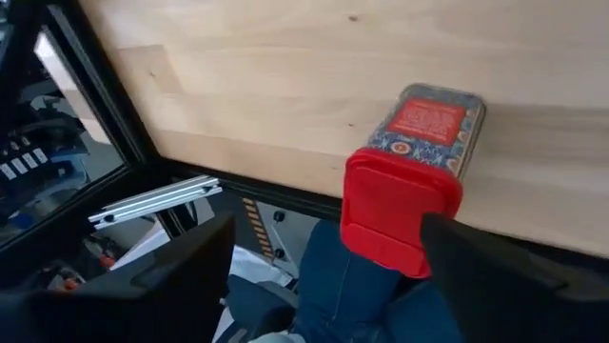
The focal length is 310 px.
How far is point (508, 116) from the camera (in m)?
0.164
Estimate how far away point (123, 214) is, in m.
0.359
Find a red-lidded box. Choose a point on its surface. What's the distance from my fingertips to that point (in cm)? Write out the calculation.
Where the fingertips would meet: at (334, 223), depth ≈ 10.9 cm
Red-lidded box: at (404, 171), depth ≈ 11.7 cm
Forward = object depth − fingertip depth = 11.7 − 10.9 = 0.8 cm
Right of the fingertips ≈ 2.8 cm
Down from the fingertips ≈ -1.8 cm
Straight-line distance = √(forward² + right² + down²) = √(0.8² + 2.8² + (-1.8)²) = 3.4 cm
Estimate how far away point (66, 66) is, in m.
0.358
